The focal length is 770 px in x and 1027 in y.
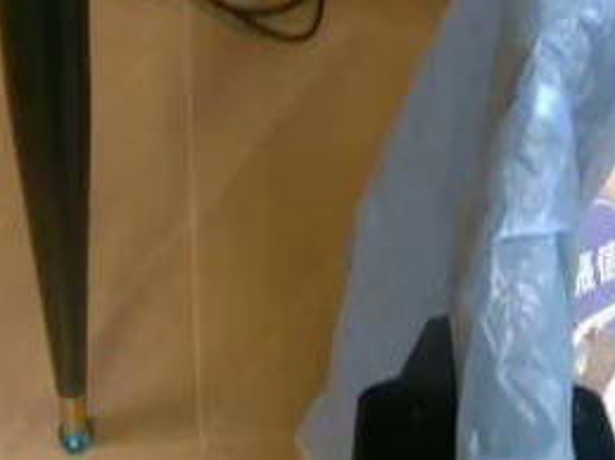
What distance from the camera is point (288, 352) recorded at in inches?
33.60

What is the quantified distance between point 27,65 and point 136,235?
1.439 ft

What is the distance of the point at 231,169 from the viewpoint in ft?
3.03

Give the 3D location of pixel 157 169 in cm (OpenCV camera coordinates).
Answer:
(-16.4, -4.8, 91.1)

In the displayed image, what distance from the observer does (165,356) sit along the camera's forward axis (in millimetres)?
835

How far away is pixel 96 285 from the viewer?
2.802 feet

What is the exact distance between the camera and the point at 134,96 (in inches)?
36.98

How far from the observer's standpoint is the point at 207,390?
32.59 inches

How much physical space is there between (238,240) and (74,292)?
12.28 inches

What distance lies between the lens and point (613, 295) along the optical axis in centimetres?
16.4

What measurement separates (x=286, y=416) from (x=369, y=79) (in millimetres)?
350

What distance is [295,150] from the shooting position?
0.94 m

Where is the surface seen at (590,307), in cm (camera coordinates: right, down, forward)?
(6.2, 1.2, 16.2)

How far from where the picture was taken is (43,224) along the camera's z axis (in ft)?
1.75

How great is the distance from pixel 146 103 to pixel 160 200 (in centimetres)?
9.6

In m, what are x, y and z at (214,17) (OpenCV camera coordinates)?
(-0.107, -0.190, 0.990)
